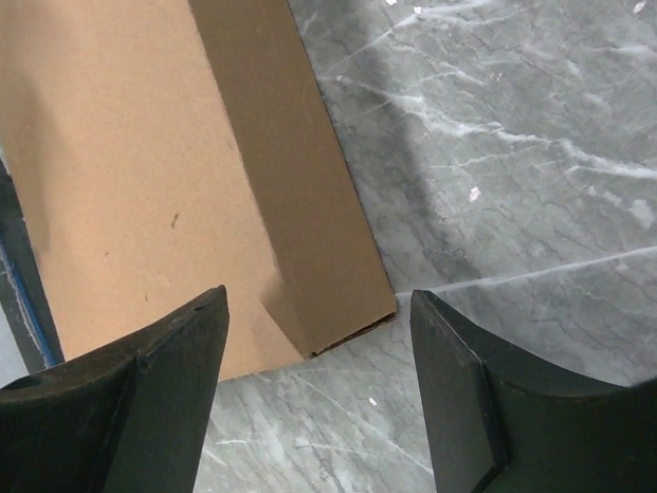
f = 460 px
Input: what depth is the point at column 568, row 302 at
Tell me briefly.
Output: Roughly 15.9 centimeters from the viewpoint.
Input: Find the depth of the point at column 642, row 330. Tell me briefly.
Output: 14.7 centimeters from the camera.
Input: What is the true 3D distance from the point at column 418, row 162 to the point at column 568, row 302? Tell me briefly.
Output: About 7.6 centimeters, straight-line.
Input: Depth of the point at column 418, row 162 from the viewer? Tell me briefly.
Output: 18.5 centimeters.
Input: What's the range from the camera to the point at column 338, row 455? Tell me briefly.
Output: I'd estimate 23.4 centimeters.
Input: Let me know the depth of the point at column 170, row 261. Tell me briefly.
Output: Depth: 18.7 centimeters.
